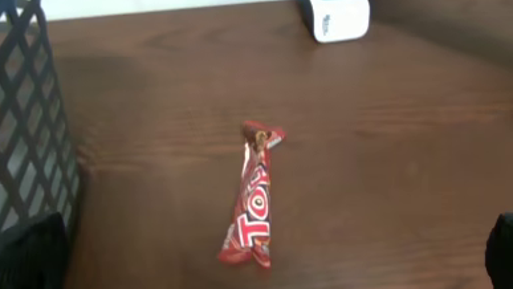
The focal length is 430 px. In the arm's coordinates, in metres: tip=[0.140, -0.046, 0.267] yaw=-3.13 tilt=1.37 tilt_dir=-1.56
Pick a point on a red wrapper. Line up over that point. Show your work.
Red wrapper: pixel (249, 231)
Spot straight below the gripper: below the image
Gap right in the image ≈ -0.017 m
Gap up in the image ≈ 0.166 m
Image right, in the arm's axes = (cos(yaw), sin(yaw)) = (cos(-3.13), sin(-3.13)) = (-1.000, -0.012)
Image up, in the arm's axes = (-sin(yaw), cos(yaw)) = (0.012, -1.000)
Move = gap right × image right + gap up × image up = -0.017 × (-1.000, -0.012) + 0.166 × (0.012, -1.000) = (0.019, -0.166) m
Target = tip + move = (0.140, -0.046) + (0.019, -0.166) = (0.159, -0.212) m
Length of the move = √(0.019² + (-0.166)²) = 0.167 m
Already lined up (within 0.02 m)? 0.167 ≥ 0.02, so no
